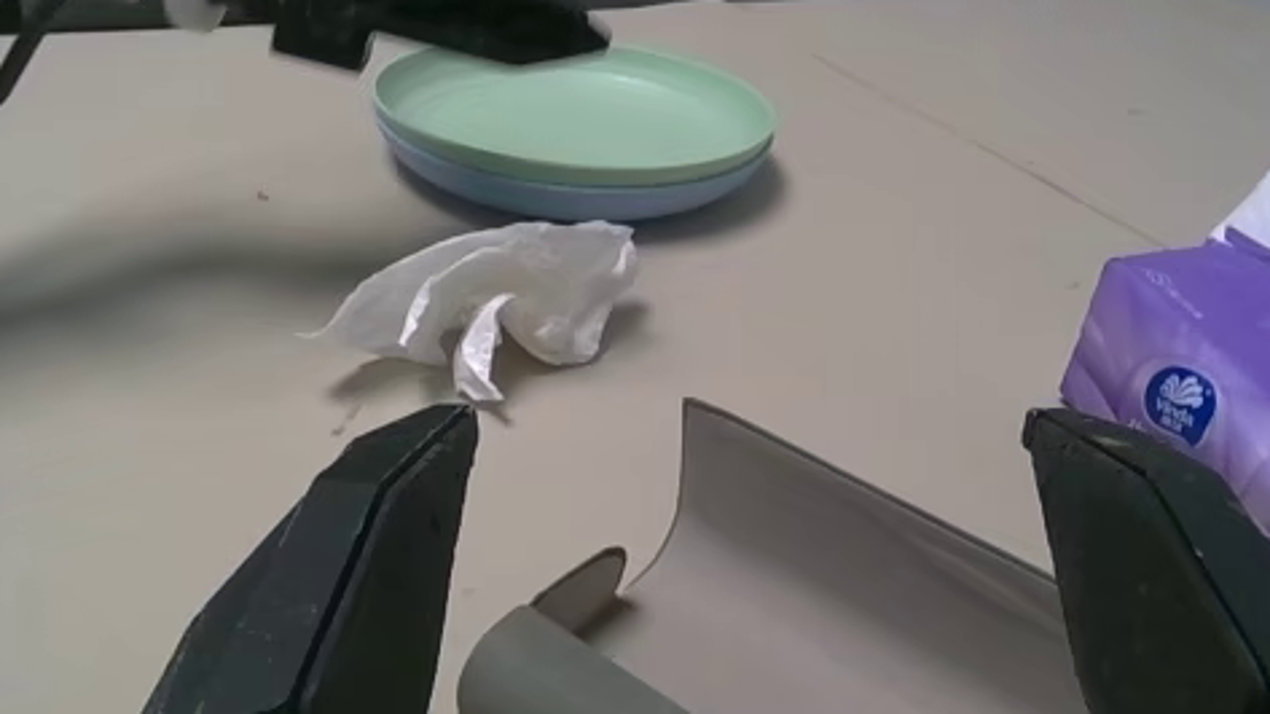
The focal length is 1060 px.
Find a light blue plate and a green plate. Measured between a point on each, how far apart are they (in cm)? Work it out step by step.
Light blue plate: pixel (532, 199), depth ≈ 44.0 cm
Green plate: pixel (635, 119), depth ≈ 54.3 cm
Gap in the image plane ≈ 6.9 cm
Depth gap = 54.3 - 44.0 = 10.3 cm
Total distance = sqrt(gap in the image plane^2 + depth gap^2) = sqrt(6.9^2 + 10.3^2) = 12.4 cm
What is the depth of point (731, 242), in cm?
46.1
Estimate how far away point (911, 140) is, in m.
0.600
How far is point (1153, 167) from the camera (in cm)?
60.7
